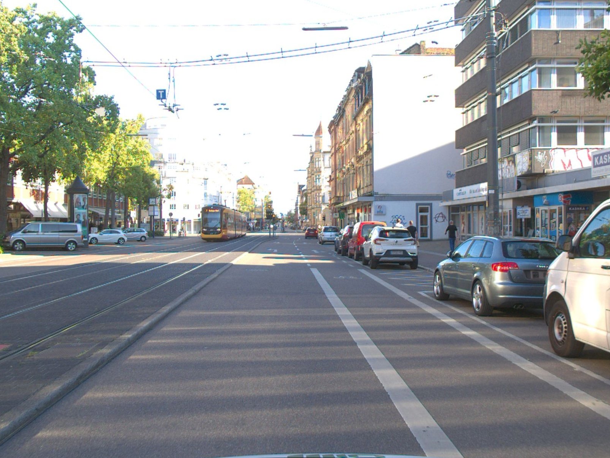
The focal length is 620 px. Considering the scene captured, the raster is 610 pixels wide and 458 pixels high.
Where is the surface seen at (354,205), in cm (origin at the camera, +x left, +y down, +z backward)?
(-520, -229, -6423)

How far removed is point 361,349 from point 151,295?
6590mm

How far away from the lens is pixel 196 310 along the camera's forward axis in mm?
11147

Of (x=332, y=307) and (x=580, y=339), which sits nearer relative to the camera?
(x=580, y=339)

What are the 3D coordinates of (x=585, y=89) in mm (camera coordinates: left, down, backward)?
(-6122, -2900, -13425)

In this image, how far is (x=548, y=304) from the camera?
8.09 metres

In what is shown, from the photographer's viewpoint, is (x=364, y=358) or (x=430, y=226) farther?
(x=430, y=226)

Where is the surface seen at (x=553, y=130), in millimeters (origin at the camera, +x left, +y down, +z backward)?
(-13445, -5075, -33383)

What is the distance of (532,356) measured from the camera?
25.0 feet

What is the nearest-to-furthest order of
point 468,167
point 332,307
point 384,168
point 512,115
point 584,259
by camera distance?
point 584,259, point 332,307, point 512,115, point 468,167, point 384,168

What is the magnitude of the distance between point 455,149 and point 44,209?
42294mm

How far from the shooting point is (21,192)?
59.8 metres

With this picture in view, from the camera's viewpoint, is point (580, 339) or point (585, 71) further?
point (585, 71)

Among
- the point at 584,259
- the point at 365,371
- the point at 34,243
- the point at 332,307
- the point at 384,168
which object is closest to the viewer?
the point at 365,371

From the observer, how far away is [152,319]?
31.5 ft

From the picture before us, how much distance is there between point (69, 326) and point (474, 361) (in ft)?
19.0

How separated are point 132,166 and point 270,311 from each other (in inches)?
2695

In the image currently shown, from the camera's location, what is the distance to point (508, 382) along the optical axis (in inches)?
245

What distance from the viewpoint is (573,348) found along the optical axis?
7.48m

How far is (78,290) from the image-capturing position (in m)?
14.1

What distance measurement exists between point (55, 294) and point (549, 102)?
91.7 ft

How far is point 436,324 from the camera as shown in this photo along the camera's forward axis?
10.0 m

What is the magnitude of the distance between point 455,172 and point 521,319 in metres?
44.9
